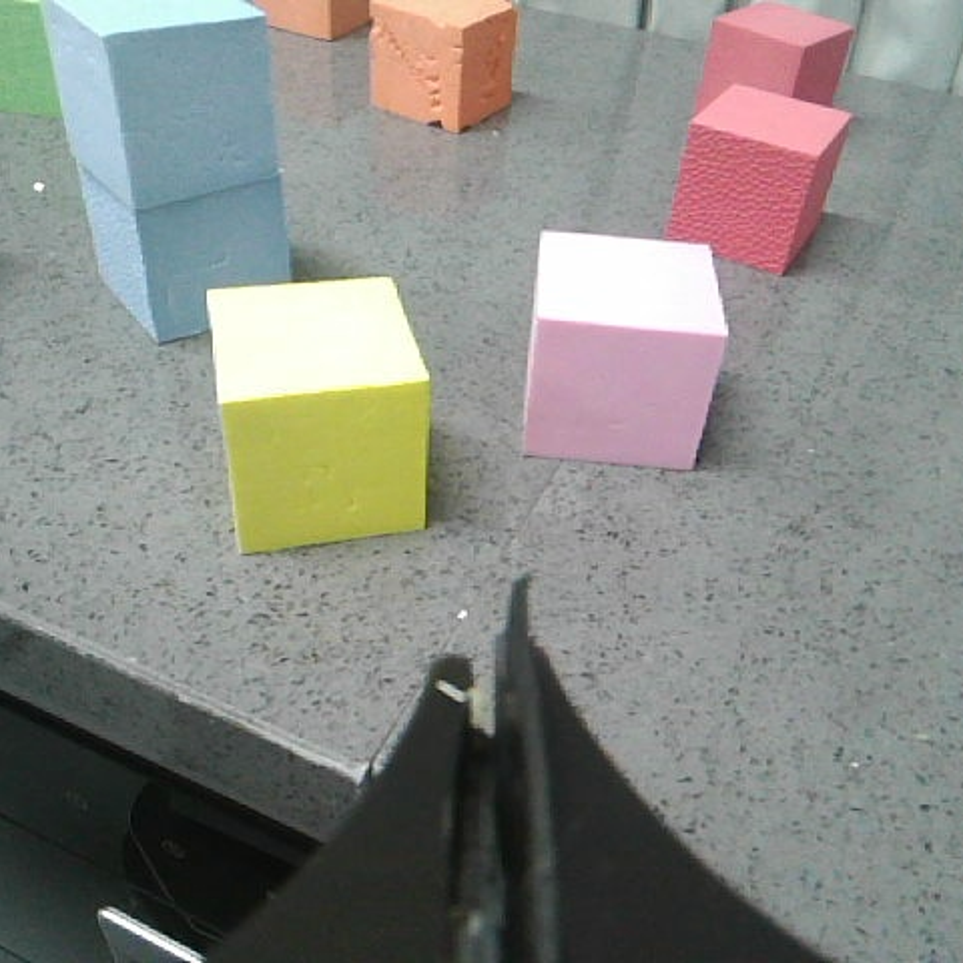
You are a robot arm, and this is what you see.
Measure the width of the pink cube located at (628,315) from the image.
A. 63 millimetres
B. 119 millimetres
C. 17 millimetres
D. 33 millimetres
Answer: A. 63 millimetres
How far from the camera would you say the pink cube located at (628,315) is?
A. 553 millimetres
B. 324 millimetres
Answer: B. 324 millimetres
